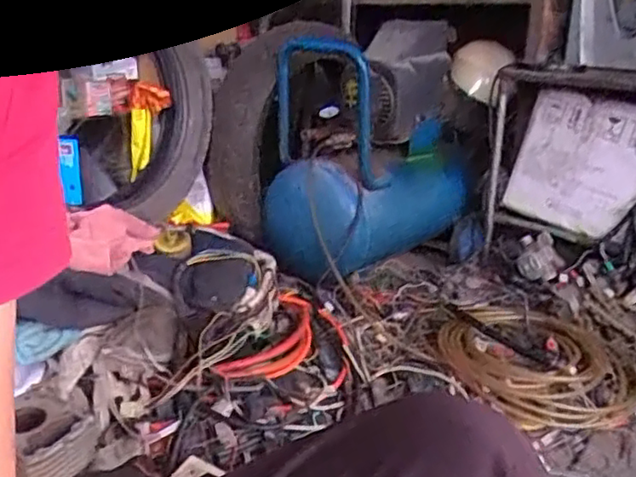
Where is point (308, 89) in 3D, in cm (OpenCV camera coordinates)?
(-2.6, -41.4, 179.6)

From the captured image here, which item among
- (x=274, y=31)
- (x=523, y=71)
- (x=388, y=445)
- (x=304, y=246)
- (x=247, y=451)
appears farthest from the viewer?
(x=523, y=71)

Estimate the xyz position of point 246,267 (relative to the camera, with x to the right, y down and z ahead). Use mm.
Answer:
(-138, 57, 1254)

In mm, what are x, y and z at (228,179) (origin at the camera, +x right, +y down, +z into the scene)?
(-203, -135, 1475)

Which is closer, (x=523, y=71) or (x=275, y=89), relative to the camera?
(x=275, y=89)

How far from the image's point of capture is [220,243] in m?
1.296

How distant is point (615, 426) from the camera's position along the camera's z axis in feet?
3.527

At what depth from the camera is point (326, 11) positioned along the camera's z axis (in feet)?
6.356

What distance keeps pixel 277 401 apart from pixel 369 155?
0.572 m

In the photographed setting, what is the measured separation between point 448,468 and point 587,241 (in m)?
1.338

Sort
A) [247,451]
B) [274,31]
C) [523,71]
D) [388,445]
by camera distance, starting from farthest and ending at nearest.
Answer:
[523,71] → [274,31] → [247,451] → [388,445]

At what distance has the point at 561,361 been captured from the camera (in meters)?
1.152

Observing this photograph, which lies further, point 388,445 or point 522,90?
point 522,90

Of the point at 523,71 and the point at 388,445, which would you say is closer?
the point at 388,445

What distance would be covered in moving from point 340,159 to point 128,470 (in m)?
0.817

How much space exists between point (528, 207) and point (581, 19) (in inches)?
20.06

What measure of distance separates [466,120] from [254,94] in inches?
28.27

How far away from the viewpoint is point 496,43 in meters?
1.852

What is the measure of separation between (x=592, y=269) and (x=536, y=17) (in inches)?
28.26

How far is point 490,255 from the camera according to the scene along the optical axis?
163.6 centimetres

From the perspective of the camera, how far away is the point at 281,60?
1.437 metres

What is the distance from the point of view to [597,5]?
162.4cm

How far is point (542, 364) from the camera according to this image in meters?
1.182
